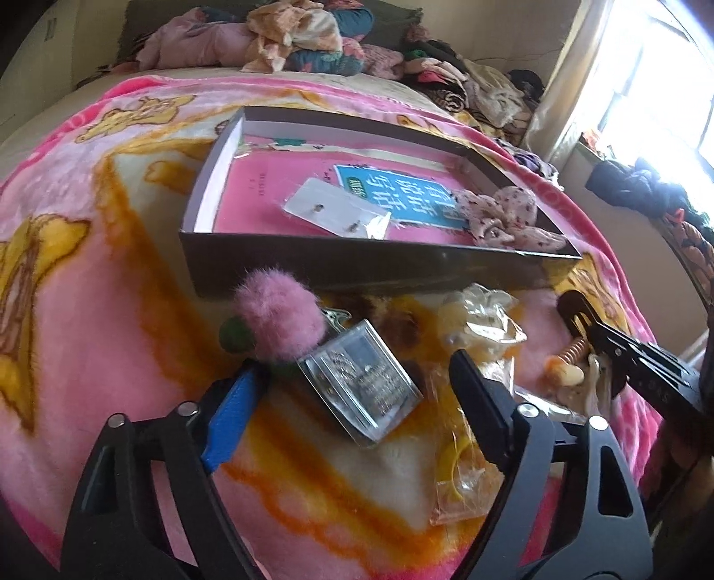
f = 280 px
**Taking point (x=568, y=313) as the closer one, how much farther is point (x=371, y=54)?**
approx. 98.8 centimetres

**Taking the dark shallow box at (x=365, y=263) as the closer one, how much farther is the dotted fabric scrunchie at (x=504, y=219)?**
approx. 9.1 centimetres

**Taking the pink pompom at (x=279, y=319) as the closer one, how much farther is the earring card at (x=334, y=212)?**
approx. 7.8 centimetres

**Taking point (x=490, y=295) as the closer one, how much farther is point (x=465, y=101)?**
approx. 113.9 centimetres

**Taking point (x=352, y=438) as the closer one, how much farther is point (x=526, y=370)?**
approx. 4.7 centimetres

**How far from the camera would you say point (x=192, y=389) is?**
approx. 9.4 centimetres

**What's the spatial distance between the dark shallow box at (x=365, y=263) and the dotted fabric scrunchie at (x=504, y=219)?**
approx. 16.5 centimetres

